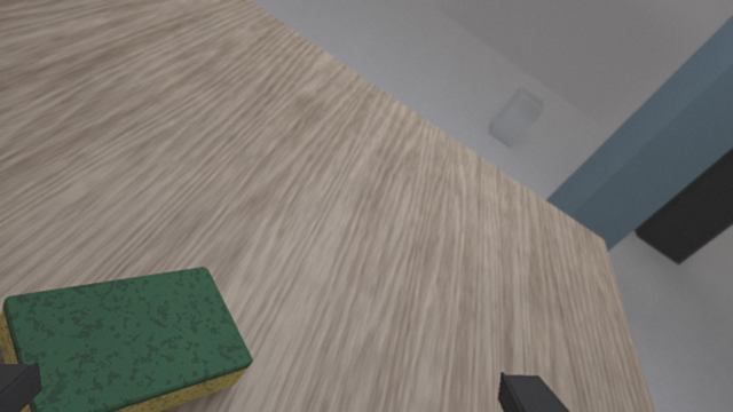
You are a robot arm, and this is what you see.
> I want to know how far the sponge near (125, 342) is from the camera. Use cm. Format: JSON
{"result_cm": 25.9}
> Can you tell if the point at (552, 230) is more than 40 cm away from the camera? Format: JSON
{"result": true}
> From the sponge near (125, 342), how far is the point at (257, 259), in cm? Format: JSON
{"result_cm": 13.2}
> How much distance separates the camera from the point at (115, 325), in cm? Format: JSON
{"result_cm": 26.3}
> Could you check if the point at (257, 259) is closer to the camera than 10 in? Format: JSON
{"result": false}
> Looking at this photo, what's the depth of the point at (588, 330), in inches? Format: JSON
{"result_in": 22.2}
